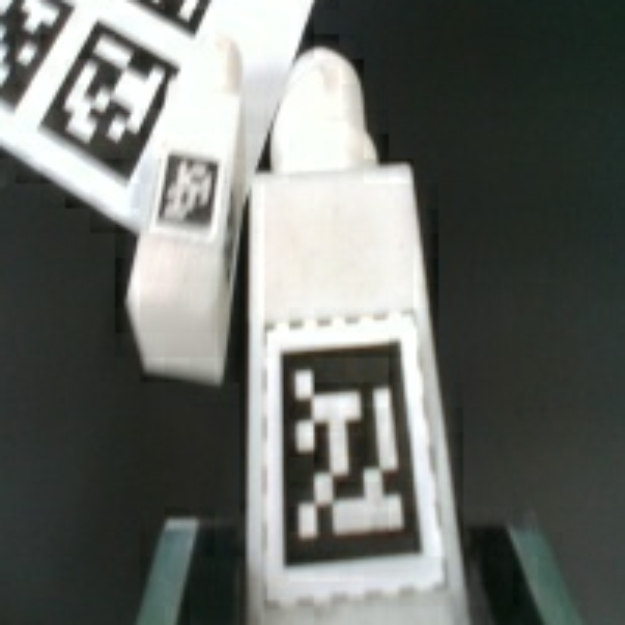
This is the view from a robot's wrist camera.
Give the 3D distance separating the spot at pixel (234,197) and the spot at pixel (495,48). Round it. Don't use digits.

Sixteen centimetres.

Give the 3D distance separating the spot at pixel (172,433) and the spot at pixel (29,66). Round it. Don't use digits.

Thirteen centimetres.

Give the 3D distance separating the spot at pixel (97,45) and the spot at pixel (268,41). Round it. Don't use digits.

Eight centimetres.

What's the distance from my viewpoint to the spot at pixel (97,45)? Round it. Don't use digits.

Twenty-four centimetres.

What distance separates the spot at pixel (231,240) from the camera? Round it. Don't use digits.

Twenty centimetres.

